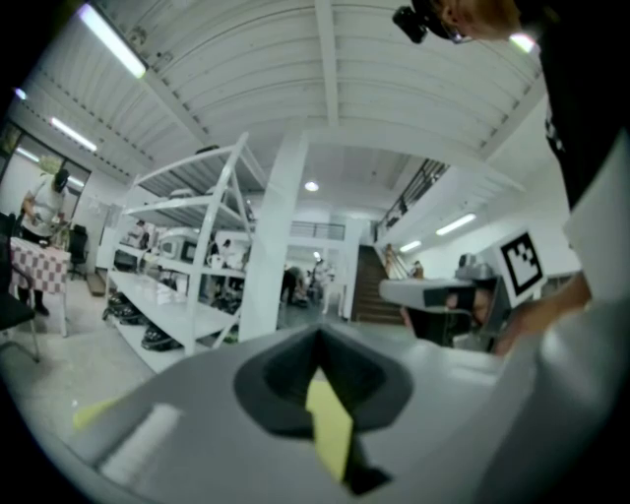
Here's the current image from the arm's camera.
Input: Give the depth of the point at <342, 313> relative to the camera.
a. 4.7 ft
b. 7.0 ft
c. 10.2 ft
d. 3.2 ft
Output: c.
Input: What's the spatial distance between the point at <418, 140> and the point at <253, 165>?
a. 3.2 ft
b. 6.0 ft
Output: b.
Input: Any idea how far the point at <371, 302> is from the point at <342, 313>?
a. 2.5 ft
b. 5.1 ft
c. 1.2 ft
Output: a.
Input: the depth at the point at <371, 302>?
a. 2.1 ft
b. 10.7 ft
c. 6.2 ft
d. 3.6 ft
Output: b.
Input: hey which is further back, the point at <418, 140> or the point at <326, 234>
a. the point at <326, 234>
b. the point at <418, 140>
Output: a.
